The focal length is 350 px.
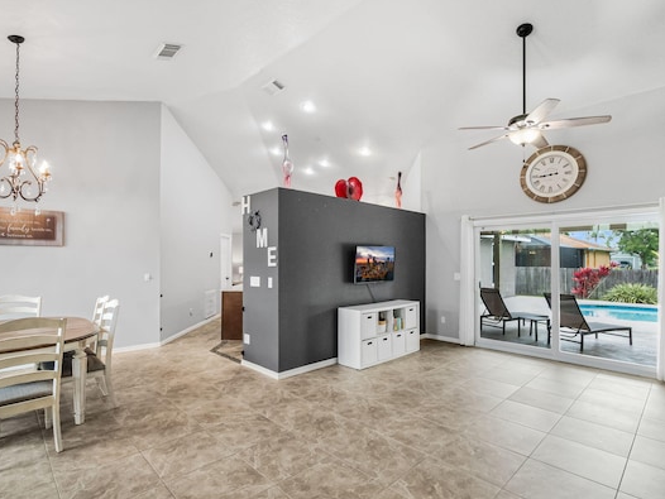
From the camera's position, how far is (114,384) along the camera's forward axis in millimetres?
3867

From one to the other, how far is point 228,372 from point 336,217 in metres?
2.50

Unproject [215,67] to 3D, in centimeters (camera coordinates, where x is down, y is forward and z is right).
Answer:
(-227, 443, -147)

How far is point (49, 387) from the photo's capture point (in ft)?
8.42

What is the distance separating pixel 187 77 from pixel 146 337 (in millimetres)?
3816

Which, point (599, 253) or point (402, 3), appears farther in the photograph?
point (599, 253)

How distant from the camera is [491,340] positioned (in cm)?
571

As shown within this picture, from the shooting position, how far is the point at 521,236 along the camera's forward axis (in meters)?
5.51

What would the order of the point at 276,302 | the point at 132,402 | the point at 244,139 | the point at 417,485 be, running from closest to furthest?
the point at 417,485 → the point at 132,402 → the point at 276,302 → the point at 244,139

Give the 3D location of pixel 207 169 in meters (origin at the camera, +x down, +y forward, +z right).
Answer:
(-1.77, 7.83, -2.78)

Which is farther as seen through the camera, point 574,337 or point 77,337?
point 574,337

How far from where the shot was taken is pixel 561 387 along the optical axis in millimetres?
3927

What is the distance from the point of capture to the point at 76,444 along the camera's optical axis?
8.61 ft

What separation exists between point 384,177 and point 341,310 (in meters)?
3.72

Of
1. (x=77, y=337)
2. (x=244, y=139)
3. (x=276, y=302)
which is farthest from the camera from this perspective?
(x=244, y=139)

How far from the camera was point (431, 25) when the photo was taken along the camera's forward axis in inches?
157

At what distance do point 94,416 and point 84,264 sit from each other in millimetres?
2684

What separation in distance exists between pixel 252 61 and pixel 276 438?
4.20 m

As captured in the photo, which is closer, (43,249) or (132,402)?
(132,402)

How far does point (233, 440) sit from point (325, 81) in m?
4.56

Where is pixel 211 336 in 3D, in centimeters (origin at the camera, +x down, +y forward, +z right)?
(159, 632, -220)

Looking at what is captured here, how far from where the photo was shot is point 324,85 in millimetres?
5098

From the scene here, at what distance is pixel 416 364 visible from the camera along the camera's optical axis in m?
4.79
